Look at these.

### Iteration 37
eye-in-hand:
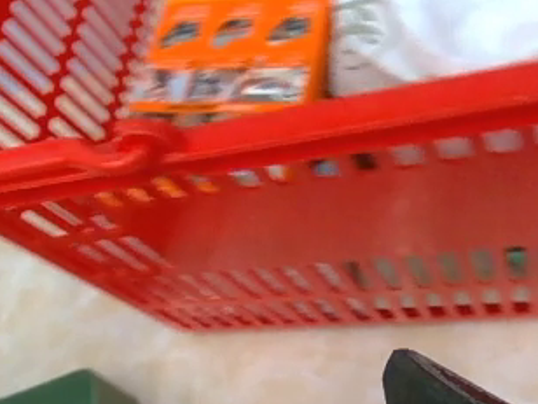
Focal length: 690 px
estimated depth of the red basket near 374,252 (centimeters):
32.5
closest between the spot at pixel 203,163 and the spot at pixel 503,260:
spot at pixel 203,163
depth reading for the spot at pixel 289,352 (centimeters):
44.0

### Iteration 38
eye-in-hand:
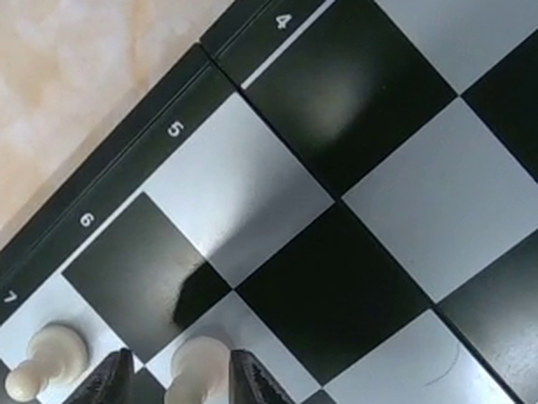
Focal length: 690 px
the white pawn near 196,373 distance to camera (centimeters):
15.6
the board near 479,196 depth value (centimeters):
14.9
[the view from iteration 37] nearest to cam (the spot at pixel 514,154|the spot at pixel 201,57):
spot at pixel 514,154
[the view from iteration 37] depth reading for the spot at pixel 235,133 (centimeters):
23.2
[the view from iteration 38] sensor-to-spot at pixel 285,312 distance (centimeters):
16.1
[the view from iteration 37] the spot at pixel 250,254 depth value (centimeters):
33.6
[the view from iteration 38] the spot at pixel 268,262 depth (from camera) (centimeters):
15.9
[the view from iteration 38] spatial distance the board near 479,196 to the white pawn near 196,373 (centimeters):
7.3
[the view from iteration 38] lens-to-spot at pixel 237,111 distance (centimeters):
15.5
